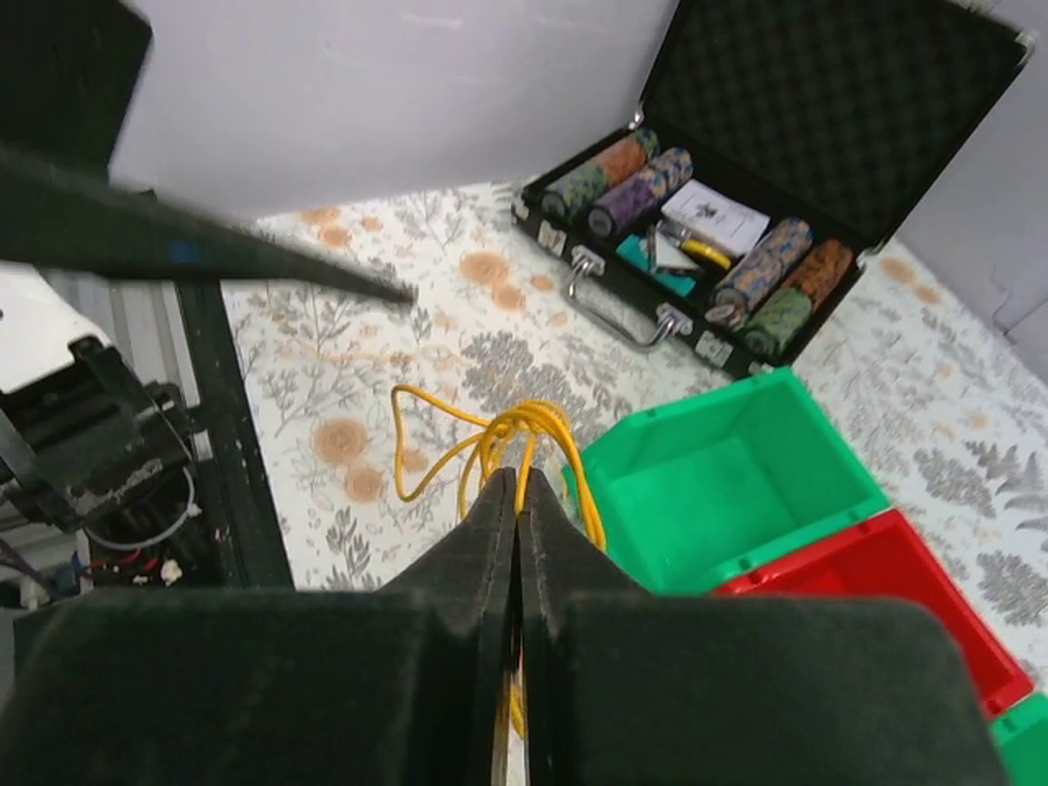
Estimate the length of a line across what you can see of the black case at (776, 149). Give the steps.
Physical size ≈ 29.9 cm
Opposite edges: (657, 57), (889, 237)
Size in pixels = √((889 − 657)² + (237 − 57)²) = 294 px
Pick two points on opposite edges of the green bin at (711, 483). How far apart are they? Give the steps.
Physical size ≈ 11.7 cm
Opposite edges: (690, 399), (764, 561)
Size in pixels = √((764 − 690)² + (561 − 399)²) = 178 px
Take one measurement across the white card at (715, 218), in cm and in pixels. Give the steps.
Physical size ≈ 9.7 cm
Opposite edges: (672, 197), (758, 240)
Size in pixels = √((758 − 672)² + (240 − 197)²) = 96 px
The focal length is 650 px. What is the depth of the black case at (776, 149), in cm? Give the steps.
Depth = focal length × physical size ÷ size in pixels = 650 × 29.9 ÷ 294 = 66.1 cm
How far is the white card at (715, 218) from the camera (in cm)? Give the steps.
Depth = focal length × physical size ÷ size in pixels = 650 × 9.7 ÷ 96 = 65.7 cm
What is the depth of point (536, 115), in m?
0.69
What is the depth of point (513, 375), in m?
0.53
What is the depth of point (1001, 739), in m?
0.34
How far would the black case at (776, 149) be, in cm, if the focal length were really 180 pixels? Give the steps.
Depth = focal length × physical size ÷ size in pixels = 180 × 29.9 ÷ 294 = 18.3 cm
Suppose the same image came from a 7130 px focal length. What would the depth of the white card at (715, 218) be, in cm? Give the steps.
Depth = focal length × physical size ÷ size in pixels = 7130 × 9.7 ÷ 96 = 720.4 cm
